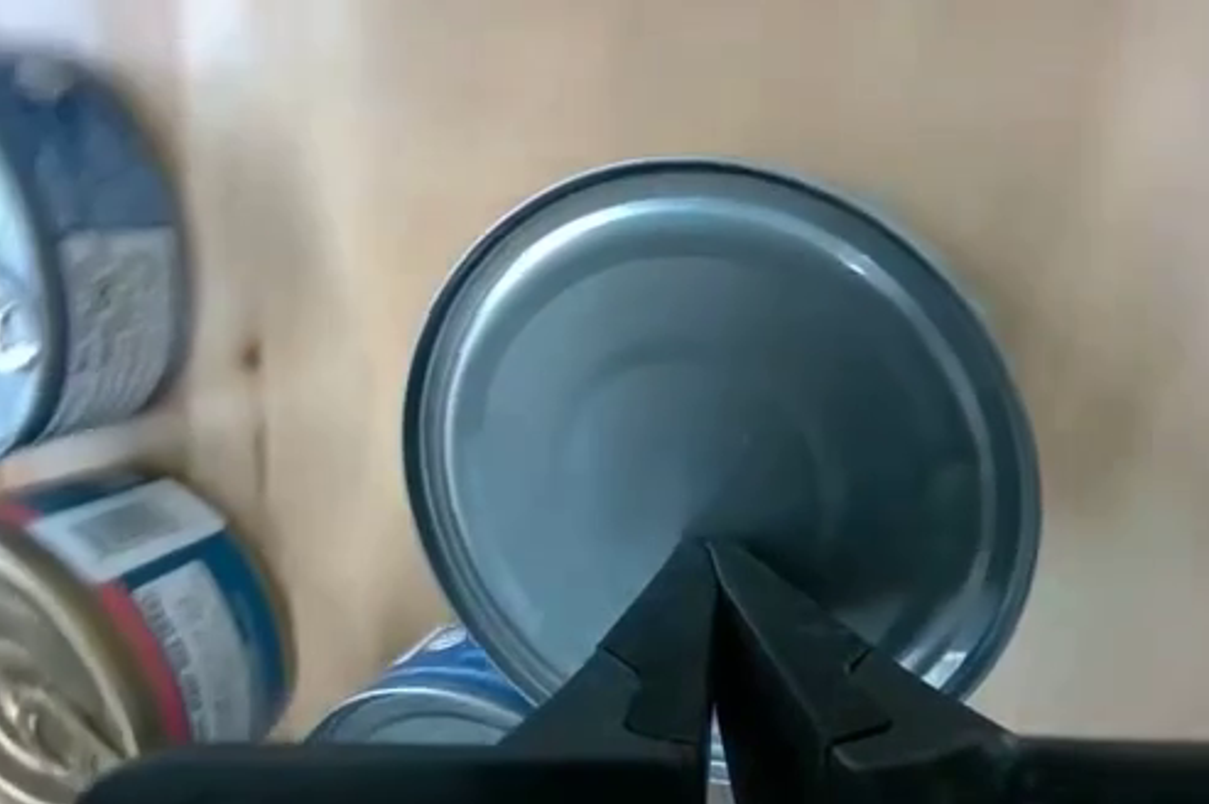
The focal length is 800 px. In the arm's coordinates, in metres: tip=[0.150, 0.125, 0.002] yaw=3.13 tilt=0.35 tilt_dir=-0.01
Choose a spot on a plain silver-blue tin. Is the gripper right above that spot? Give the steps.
Plain silver-blue tin: at (717, 427)
Going straight down, the gripper lands at: (747, 538)
Gap right in the image ≈ -0.002 m
Gap up in the image ≈ 0.022 m
Image right, in the arm's axes = (cos(yaw), sin(yaw)) = (cos(3.13), sin(3.13)) = (-1.000, 0.012)
Image up, in the arm's axes = (-sin(yaw), cos(yaw)) = (-0.012, -1.000)
Move = gap right * image right + gap up * image up = -0.002 * (-1.000, 0.012) + 0.022 * (-0.012, -1.000) = (0.002, -0.022) m
Target = tip + move = (0.150, 0.125) + (0.002, -0.022) = (0.152, 0.103) m
Distance to move = sqrt(0.002^2 + (-0.022)^2) = 0.022 m
Lined up (within 0.02 m)? 0.022 >= 0.02, so no
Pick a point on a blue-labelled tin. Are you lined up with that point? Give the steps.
Blue-labelled tin: at (418, 702)
Going straight down, the gripper lands at: (747, 538)
Gap right in the image ≈ -0.046 m
Gap up in the image ≈ -0.025 m
Image right, in the arm's axes = (cos(yaw), sin(yaw)) = (cos(3.13), sin(3.13)) = (-1.000, 0.012)
Image up, in the arm's axes = (-sin(yaw), cos(yaw)) = (-0.012, -1.000)
Move = gap right * image right + gap up * image up = -0.046 * (-1.000, 0.012) + (-0.025) * (-0.012, -1.000) = (0.046, 0.024) m
Target = tip + move = (0.150, 0.125) + (0.046, 0.024) = (0.196, 0.149) m
Distance to move = sqrt(0.046^2 + 0.024^2) = 0.052 m
Lined up (within 0.02 m)? 0.052 >= 0.02, so no
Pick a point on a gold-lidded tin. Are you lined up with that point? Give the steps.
Gold-lidded tin: at (6, 699)
Going straight down, the gripper lands at: (747, 538)
Gap right in the image ≈ -0.134 m
Gap up in the image ≈ -0.041 m
Image right, in the arm's axes = (cos(yaw), sin(yaw)) = (cos(3.13), sin(3.13)) = (-1.000, 0.012)
Image up, in the arm's axes = (-sin(yaw), cos(yaw)) = (-0.012, -1.000)
Move = gap right * image right + gap up * image up = -0.134 * (-1.000, 0.012) + (-0.041) * (-0.012, -1.000) = (0.134, 0.039) m
Target = tip + move = (0.150, 0.125) + (0.134, 0.039) = (0.284, 0.164) m
Distance to move = sqrt(0.134^2 + 0.039^2) = 0.140 m
Lined up (within 0.02 m)? 0.140 >= 0.02, so no
